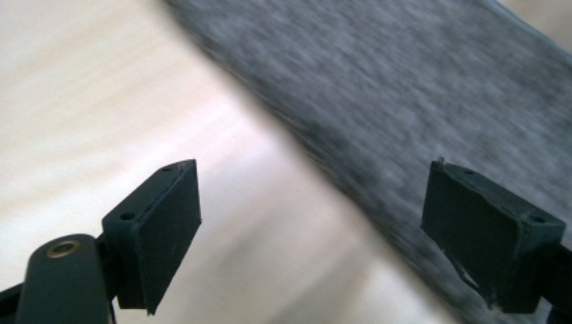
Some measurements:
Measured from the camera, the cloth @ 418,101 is 15.8 centimetres away.
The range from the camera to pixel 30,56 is 16.1 centimetres.
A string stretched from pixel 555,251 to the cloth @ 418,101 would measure 10.9 centimetres.
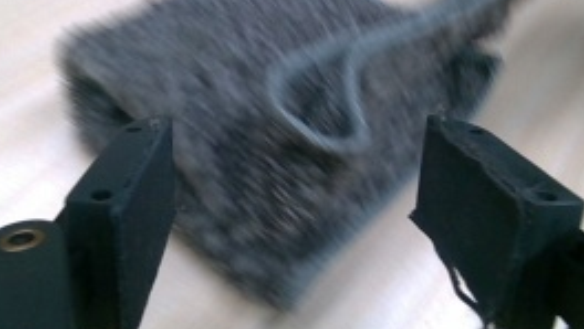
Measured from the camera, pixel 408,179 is 19.4 centimetres away.
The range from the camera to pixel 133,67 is 15.8 centimetres.
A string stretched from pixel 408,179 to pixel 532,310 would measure 11.6 centimetres.
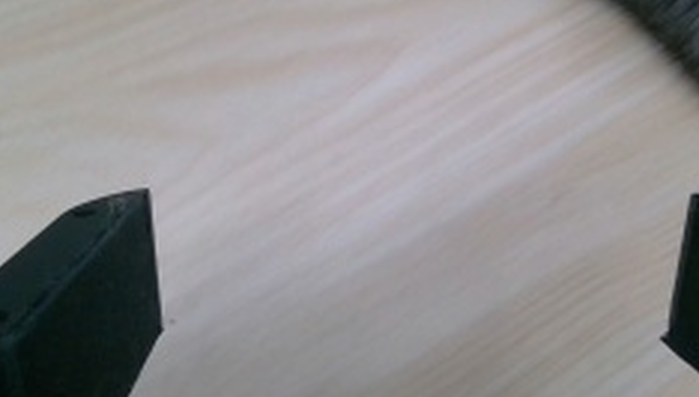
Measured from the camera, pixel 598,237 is 14.8 centimetres away.
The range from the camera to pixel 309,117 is 16.4 centimetres.
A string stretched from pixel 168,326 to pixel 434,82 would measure 9.0 centimetres.
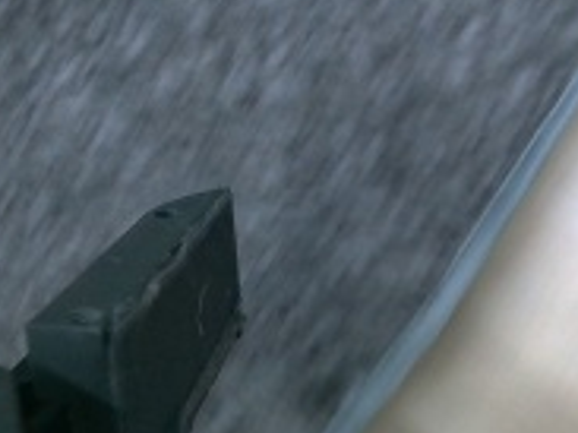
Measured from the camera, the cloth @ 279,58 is 16.9 centimetres away.
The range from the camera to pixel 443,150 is 15.0 centimetres.
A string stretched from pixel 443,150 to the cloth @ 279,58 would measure 4.8 centimetres.
